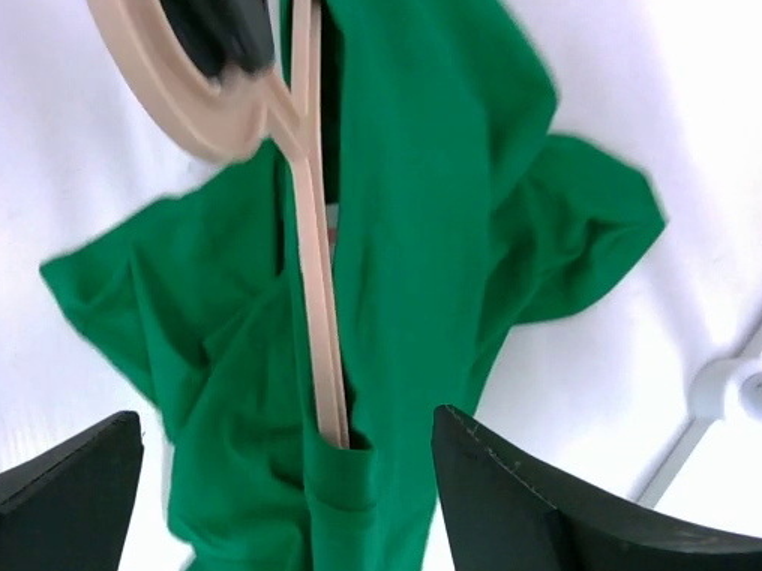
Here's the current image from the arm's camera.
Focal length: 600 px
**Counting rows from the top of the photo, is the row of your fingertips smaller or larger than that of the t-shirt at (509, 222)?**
The row number is larger for the fingertips.

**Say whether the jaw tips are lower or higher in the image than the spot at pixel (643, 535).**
The jaw tips are higher in the image.

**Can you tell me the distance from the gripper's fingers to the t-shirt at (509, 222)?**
About 26.7 cm straight-line.

